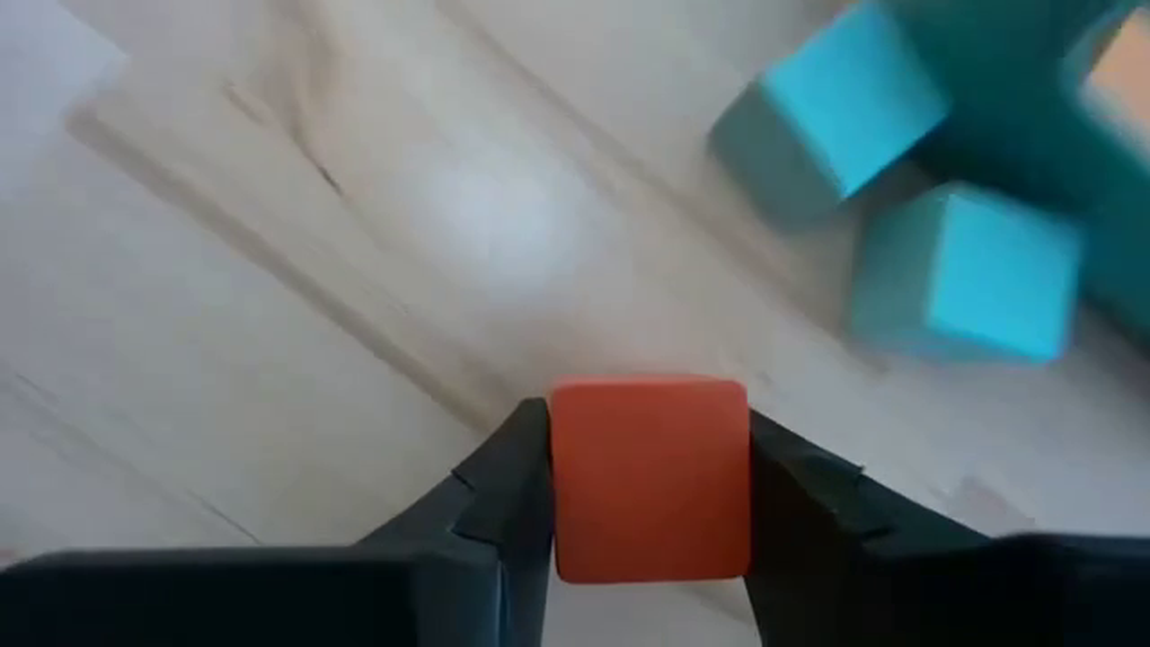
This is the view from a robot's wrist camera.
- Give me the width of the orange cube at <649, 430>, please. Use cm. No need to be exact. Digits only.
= 3
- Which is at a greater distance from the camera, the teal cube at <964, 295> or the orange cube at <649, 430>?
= teal cube
